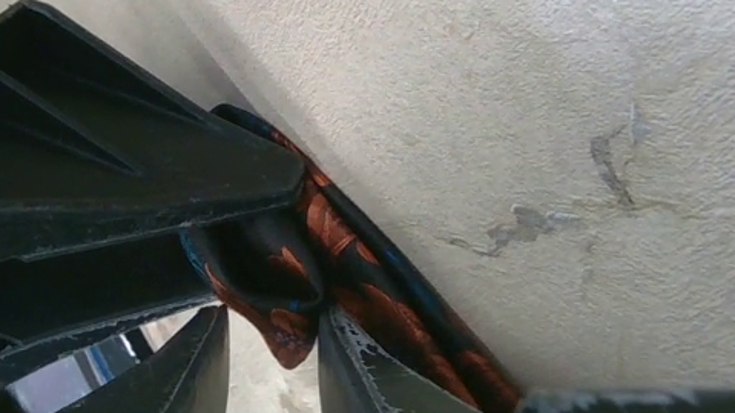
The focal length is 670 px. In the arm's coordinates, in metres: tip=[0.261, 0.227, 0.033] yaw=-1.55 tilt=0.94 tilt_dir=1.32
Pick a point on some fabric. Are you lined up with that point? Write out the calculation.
Fabric: pixel (287, 261)
Spot straight below the gripper: (332, 276)
Error right in the image ≈ -0.007 m
Error up in the image ≈ 0.004 m
Image right, in the arm's axes = (cos(yaw), sin(yaw)) = (cos(-1.55), sin(-1.55)) = (0.021, -1.000)
Image up, in the arm's axes = (-sin(yaw), cos(yaw)) = (1.000, 0.021)
Move = error right * image right + error up * image up = -0.007 * (0.021, -1.000) + 0.004 * (1.000, 0.021) = (0.004, 0.007) m
Target = tip + move = (0.261, 0.227) + (0.004, 0.007) = (0.265, 0.234) m
Distance to move = sqrt(0.004^2 + 0.007^2) = 0.008 m
Lined up (within 0.02 m)? 0.008 < 0.02, so yes
